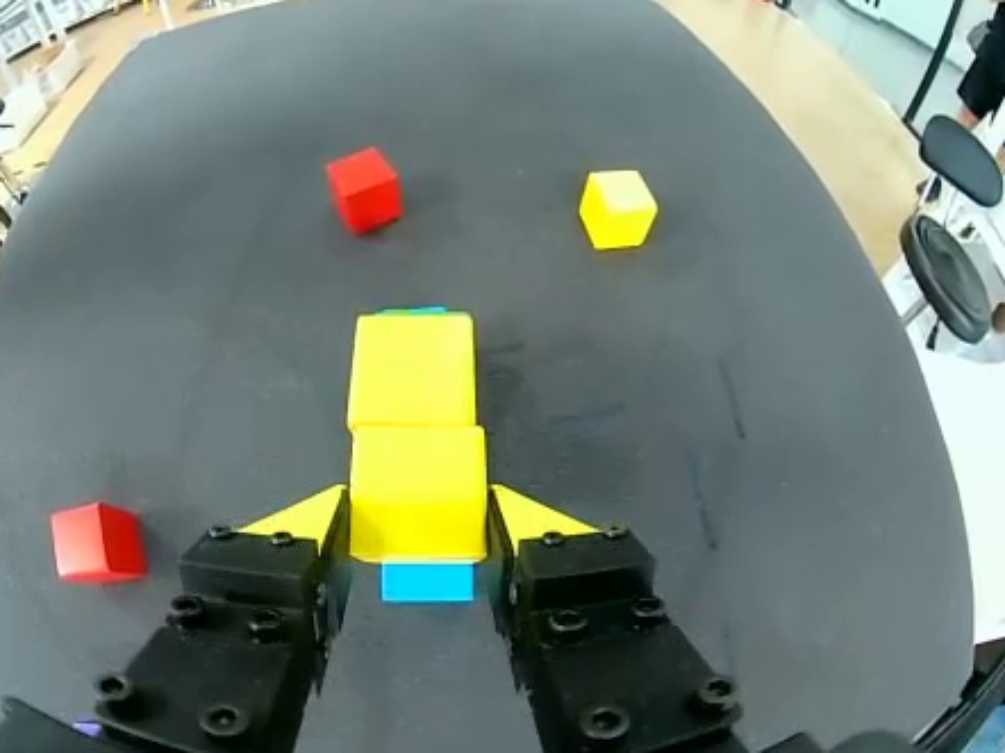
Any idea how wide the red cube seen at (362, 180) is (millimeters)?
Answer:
33
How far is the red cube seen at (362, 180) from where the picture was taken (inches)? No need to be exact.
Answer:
9
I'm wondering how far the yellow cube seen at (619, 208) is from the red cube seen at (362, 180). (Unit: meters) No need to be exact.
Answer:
0.13
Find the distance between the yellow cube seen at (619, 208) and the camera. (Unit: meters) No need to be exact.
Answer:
0.23
